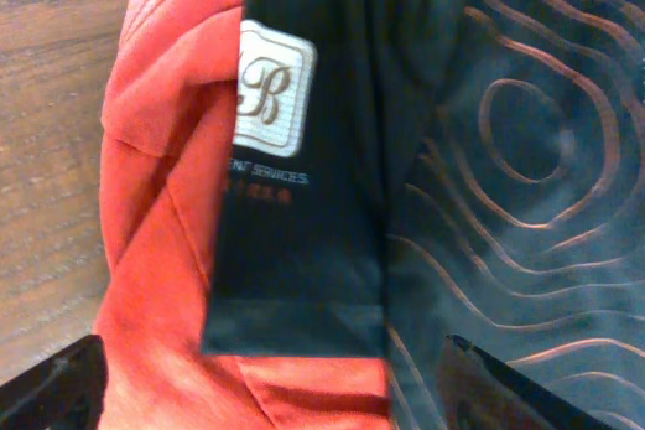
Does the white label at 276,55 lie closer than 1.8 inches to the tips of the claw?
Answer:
no
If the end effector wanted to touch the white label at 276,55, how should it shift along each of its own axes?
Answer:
right by 0.1 inches, up by 2.6 inches, forward by 2.4 inches
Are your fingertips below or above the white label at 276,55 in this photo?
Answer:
below
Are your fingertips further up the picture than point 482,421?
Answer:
yes
